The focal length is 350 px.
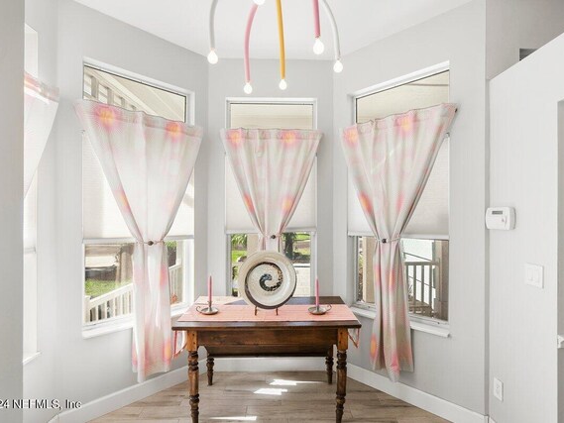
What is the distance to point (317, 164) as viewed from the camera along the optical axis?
330cm

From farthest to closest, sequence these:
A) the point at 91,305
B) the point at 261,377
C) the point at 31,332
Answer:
the point at 261,377
the point at 91,305
the point at 31,332

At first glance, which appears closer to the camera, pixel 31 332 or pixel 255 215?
pixel 31 332

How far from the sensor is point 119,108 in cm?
262

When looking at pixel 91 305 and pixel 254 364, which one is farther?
pixel 254 364

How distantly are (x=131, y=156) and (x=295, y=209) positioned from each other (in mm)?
1456

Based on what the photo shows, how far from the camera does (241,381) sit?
3.08 m

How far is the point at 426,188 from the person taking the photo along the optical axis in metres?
2.75

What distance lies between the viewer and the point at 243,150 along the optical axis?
3.12 metres

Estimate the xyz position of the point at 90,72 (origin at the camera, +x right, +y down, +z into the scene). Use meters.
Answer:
(-1.44, -1.05, 2.66)

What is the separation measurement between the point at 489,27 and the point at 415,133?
82 cm

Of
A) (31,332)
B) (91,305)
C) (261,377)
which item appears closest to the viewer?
(31,332)

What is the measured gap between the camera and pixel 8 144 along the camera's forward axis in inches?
35.0

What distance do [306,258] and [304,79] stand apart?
1702 millimetres

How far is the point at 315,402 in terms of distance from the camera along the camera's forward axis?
2.73m

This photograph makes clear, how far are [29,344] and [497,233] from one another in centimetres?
310

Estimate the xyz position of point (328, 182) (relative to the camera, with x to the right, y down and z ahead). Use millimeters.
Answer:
(445, -273, 3306)

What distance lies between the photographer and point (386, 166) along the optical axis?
279 cm

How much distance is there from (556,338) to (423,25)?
7.58ft

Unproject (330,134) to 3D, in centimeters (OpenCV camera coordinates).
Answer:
(46, -73, 329)

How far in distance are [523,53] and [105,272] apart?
344 centimetres

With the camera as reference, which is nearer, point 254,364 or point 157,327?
point 157,327

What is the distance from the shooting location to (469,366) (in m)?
2.41
